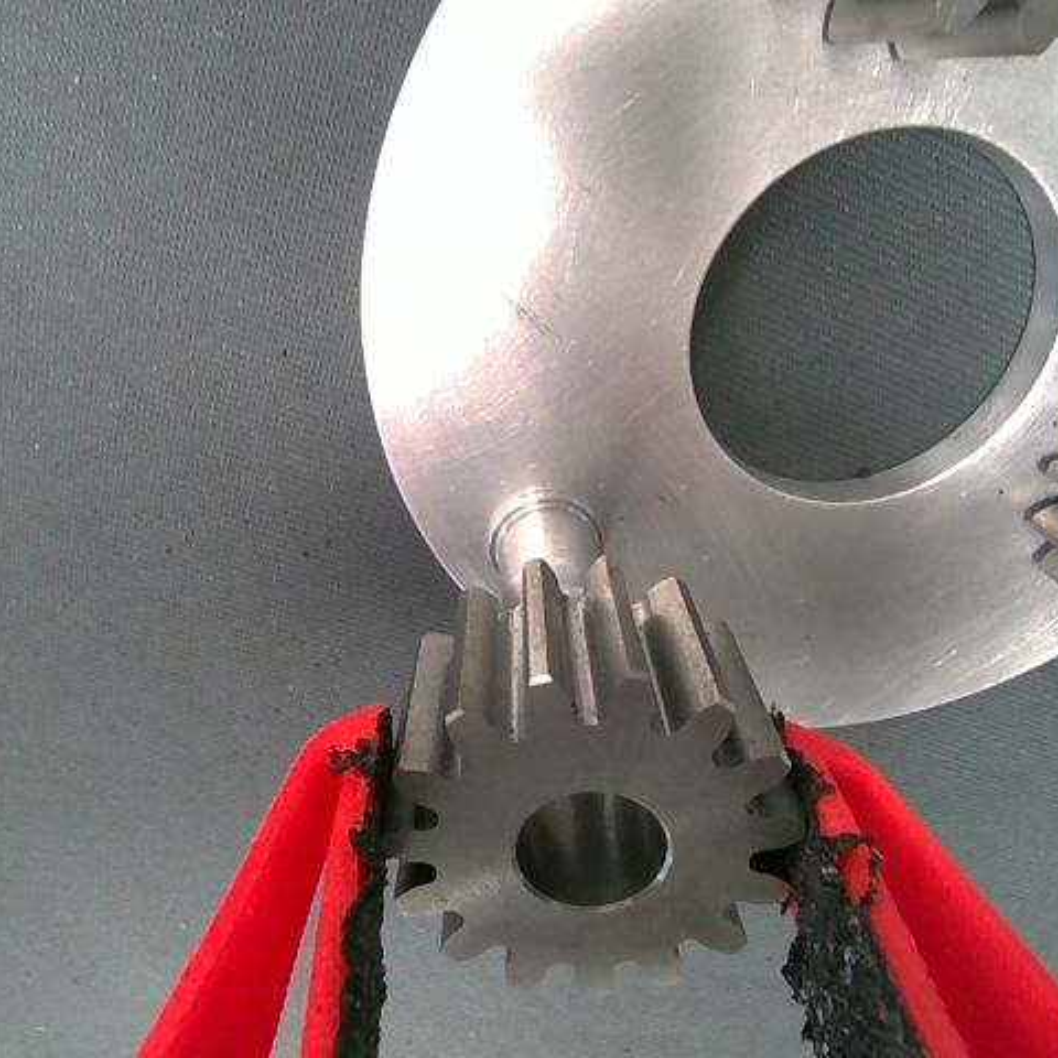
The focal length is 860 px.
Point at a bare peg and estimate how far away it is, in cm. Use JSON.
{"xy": [545, 530], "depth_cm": 12.4}
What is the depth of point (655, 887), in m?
0.09
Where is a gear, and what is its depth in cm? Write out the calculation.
Location: (594, 752)
Opposite edges: (402, 737), (803, 823)
Size in pixels = sqrt((803 - 402)**2 + (823 - 737)**2) = 410 px
True size ~ 3.9 cm
Depth = focal length * true size / size in pixels = 860 * 3.9 / 410 = 8.2 cm
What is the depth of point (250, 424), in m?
0.13
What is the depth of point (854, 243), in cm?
11.6
